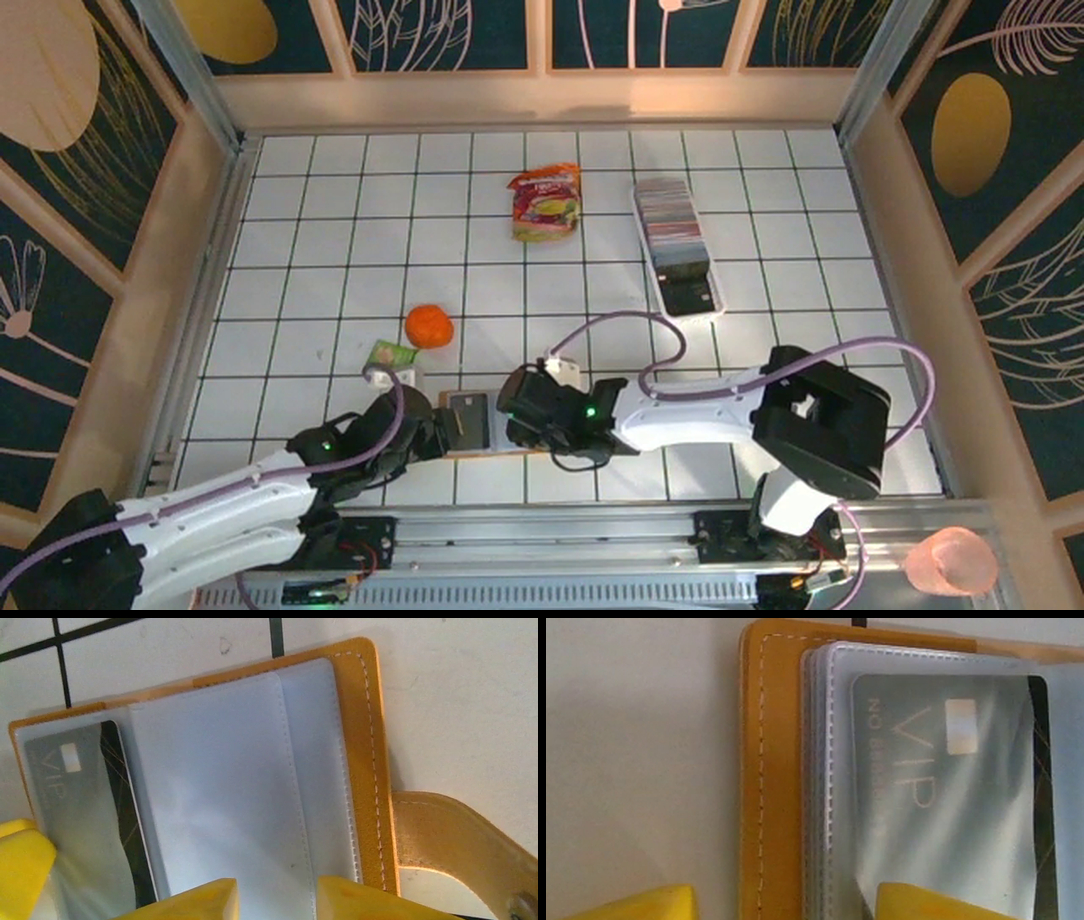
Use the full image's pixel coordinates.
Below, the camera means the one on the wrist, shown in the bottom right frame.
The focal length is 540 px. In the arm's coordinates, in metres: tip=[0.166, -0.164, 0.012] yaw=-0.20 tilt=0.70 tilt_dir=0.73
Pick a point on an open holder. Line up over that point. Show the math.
Open holder: pixel (766, 832)
Going straight down, the gripper lands at: (773, 903)
Offset right in the image ≈ -0.002 m
Offset up in the image ≈ 0.013 m
Image right, in the arm's axes = (cos(yaw), sin(yaw)) = (cos(-0.20), sin(-0.20)) = (0.980, -0.199)
Image up, in the arm's axes = (-sin(yaw), cos(yaw)) = (0.199, 0.980)
Move = offset right * image right + offset up * image up = -0.002 * (0.980, -0.199) + 0.013 * (0.199, 0.980) = (0.001, 0.013) m
Goal = tip + move = (0.166, -0.164) + (0.001, 0.013) = (0.167, -0.151) m
Length of the move = sqrt(0.001^2 + 0.013^2) = 0.013 m
Lined up already (within 0.02 m)? 0.013 < 0.02, so yes
